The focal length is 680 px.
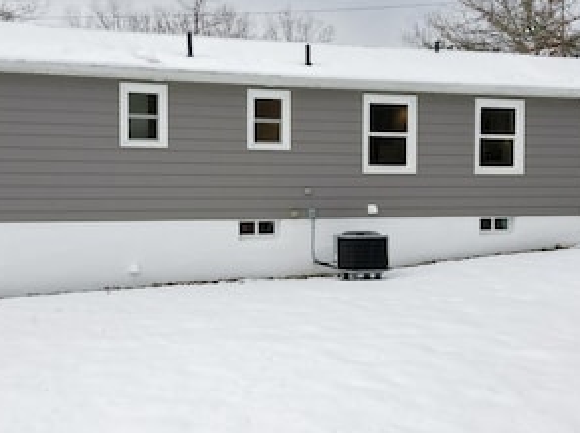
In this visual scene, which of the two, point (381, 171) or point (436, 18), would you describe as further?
point (436, 18)

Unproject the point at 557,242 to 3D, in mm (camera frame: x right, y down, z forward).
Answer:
(4728, 452, 12132)

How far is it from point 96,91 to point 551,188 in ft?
25.9

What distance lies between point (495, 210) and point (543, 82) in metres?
2.42

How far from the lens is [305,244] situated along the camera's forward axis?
10697 millimetres

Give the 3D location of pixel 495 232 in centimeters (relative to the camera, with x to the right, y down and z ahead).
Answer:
(356, 27, 1185)

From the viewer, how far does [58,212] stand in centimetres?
944

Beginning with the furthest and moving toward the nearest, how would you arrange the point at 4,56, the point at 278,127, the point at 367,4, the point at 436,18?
the point at 367,4, the point at 436,18, the point at 278,127, the point at 4,56

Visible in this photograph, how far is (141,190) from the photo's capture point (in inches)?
388

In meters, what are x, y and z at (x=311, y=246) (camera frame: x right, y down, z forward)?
(0.34, 0.46, 10.67)

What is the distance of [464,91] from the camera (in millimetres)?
11345

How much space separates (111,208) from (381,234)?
420cm

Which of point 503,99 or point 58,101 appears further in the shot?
point 503,99

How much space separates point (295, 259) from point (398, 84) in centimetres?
325

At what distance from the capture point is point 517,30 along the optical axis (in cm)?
2398

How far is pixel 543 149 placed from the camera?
1203 centimetres

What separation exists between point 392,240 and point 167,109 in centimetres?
420

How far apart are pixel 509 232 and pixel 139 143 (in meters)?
6.52

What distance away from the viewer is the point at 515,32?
2381 centimetres

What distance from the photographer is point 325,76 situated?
10.5 m

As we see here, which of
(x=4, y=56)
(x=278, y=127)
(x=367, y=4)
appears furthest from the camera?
(x=367, y=4)

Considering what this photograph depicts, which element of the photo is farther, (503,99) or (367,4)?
(367,4)

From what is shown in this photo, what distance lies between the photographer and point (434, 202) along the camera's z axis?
37.4 feet
